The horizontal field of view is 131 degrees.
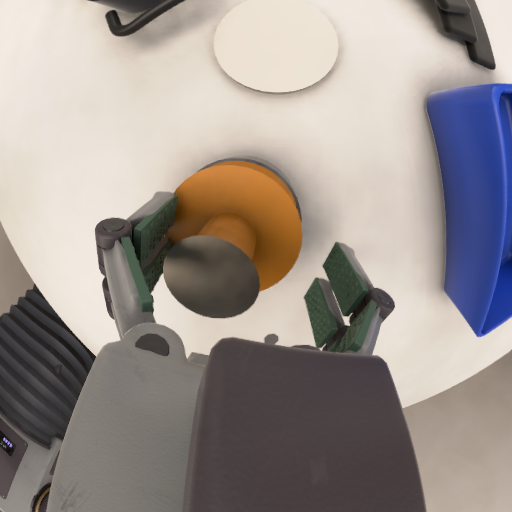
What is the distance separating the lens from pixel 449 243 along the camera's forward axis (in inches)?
6.38

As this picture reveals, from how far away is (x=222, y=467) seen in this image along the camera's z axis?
0.048ft

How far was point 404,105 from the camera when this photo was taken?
122 millimetres

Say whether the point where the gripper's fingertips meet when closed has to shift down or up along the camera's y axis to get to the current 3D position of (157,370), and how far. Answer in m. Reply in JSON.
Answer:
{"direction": "down", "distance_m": 0.023}

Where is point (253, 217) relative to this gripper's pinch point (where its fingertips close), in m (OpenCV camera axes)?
(0.003, -0.023, -0.011)

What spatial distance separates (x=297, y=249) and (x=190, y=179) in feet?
0.243

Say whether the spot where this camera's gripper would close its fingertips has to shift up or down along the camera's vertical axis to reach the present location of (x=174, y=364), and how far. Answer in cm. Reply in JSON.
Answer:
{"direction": "down", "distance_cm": 2.2}

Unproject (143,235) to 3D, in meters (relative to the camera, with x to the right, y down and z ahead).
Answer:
(-0.047, -0.008, 0.085)

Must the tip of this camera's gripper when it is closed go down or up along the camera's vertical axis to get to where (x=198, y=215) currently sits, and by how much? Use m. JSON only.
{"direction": "up", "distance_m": 0.025}

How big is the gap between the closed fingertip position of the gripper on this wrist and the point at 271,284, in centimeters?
2.5

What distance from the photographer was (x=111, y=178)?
174mm

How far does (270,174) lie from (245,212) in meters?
0.032

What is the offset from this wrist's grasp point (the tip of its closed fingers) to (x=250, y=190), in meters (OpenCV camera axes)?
(0.002, -0.036, -0.018)

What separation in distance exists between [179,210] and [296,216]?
6.8cm

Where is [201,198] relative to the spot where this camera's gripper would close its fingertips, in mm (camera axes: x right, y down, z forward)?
(-26, -34, -14)

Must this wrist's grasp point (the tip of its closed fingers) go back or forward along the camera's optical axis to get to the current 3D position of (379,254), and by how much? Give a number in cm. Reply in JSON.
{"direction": "forward", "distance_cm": 5.2}

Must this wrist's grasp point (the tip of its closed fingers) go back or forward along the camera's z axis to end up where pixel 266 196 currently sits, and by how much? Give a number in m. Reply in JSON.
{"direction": "back", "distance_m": 0.018}

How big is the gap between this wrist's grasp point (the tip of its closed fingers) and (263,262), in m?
0.010

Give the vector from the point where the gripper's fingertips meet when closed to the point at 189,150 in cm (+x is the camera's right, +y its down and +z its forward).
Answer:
(-4.8, -8.5, 2.4)

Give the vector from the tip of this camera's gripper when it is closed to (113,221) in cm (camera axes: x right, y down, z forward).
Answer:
(-5.3, -1.5, -5.9)
